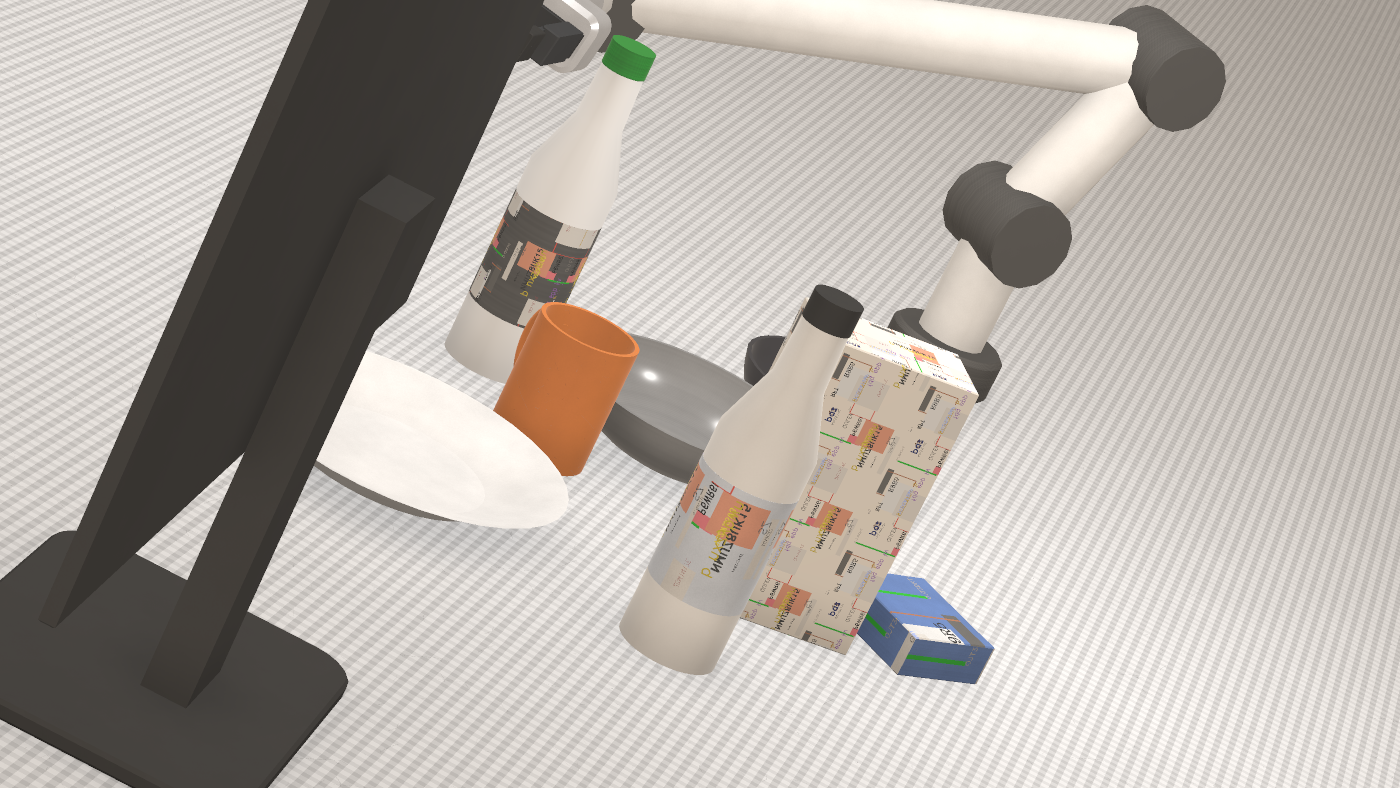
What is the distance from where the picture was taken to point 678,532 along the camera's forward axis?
224.1 cm

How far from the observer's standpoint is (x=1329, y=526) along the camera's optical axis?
10.066ft

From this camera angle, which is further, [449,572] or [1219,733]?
[1219,733]

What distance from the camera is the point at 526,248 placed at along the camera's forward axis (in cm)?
251.9

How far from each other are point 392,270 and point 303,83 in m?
0.298

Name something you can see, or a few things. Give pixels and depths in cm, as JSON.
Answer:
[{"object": "mug", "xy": [566, 381], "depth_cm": 242.2}, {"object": "plate", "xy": [437, 452], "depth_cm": 238.3}]

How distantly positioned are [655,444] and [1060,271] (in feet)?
3.233

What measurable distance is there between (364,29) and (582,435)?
81.2 centimetres

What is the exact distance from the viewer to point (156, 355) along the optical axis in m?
1.601

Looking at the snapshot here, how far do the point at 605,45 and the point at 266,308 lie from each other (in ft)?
3.766

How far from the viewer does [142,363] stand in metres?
2.317

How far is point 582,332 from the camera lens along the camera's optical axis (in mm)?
2477

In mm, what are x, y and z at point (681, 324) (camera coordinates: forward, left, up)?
(2817, 13, 49)

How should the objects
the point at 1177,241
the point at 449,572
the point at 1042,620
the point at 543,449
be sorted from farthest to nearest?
1. the point at 1177,241
2. the point at 1042,620
3. the point at 543,449
4. the point at 449,572

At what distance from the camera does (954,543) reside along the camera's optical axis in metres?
2.655

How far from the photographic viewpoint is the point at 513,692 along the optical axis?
213.2cm

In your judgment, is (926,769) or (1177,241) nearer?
(926,769)

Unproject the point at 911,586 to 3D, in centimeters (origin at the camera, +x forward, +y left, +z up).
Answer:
(246.3, -13.1, -11.9)
